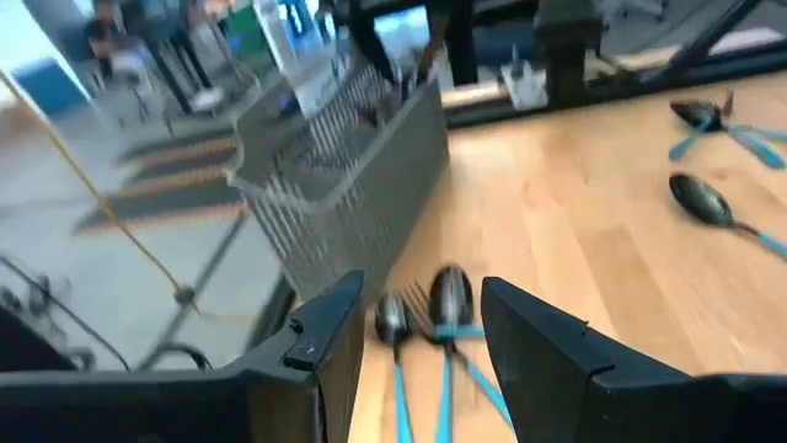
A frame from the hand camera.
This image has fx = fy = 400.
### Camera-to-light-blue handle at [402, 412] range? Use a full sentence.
Looking through the camera, the light-blue handle at [402, 412] is about 30.2 centimeters away.

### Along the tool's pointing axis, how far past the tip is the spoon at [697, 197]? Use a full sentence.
In the pointing direction, the distance still to close between the jaws and the spoon at [697, 197] is 26.8 centimeters.

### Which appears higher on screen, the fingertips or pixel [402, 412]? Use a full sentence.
The fingertips are higher in the image.

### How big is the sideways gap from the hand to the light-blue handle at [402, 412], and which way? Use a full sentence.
The side offset from the fingertips to the light-blue handle at [402, 412] works out to 0.6 centimeters to the left.

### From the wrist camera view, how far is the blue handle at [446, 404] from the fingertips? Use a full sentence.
Measured from the fingertips, the blue handle at [446, 404] is 22.3 centimeters away.

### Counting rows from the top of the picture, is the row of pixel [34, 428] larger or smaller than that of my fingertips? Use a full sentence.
The row number is larger for pixel [34, 428].

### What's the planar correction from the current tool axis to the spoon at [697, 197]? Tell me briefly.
You'd move 27.6 centimeters to the right and 4.8 centimeters down.

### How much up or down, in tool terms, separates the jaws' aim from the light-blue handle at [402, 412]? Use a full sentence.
In the end effector's frame, the light-blue handle at [402, 412]'s up/down displacement from the approach line is 18.2 centimeters down.

